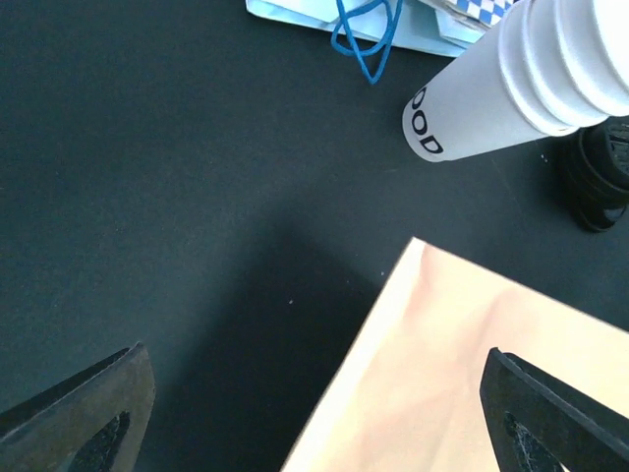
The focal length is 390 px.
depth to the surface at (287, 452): 10 in
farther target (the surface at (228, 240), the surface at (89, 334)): the surface at (228, 240)
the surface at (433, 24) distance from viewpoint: 13 in
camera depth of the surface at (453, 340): 7 in
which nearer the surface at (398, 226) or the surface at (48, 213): the surface at (48, 213)
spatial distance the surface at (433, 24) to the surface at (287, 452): 14 in
